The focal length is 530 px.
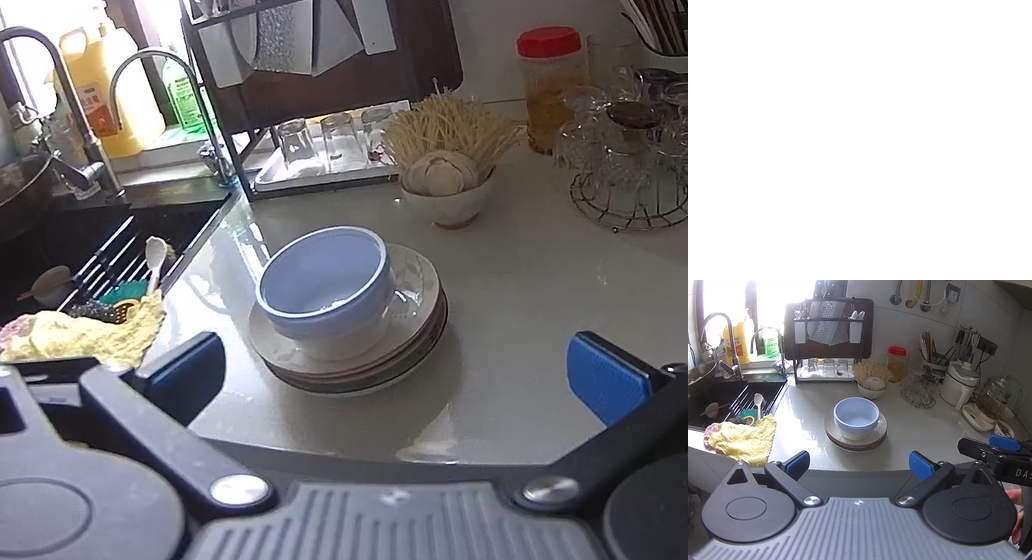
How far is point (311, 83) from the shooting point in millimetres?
759

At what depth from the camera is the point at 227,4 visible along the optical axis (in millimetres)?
641

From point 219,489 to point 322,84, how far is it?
29.91 inches

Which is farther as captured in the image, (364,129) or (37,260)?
(37,260)

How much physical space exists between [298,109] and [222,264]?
276 mm

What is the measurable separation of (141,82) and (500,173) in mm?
794

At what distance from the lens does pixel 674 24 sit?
0.554 metres

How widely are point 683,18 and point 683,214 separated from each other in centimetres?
29.8

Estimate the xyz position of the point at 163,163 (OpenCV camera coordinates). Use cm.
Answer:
(-39.0, -23.7, 107.7)

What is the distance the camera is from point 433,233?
0.635 meters

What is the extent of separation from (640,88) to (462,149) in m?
0.234

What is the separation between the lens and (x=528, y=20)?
2.239 feet

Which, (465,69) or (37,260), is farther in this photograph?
(37,260)

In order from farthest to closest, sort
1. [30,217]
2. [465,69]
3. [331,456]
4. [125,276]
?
[30,217], [125,276], [465,69], [331,456]

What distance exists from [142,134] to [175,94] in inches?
5.31

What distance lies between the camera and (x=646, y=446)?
0.063 m

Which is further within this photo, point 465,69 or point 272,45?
point 465,69

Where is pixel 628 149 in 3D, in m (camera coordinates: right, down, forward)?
(0.297, -0.130, 0.487)

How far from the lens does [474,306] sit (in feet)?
1.719

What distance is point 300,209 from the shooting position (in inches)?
30.34

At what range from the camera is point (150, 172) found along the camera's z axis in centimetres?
107.9

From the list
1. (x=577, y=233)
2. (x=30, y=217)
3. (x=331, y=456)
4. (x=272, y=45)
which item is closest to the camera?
(x=331, y=456)

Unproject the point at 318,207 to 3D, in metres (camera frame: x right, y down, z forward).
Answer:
(-0.037, -0.102, 0.756)
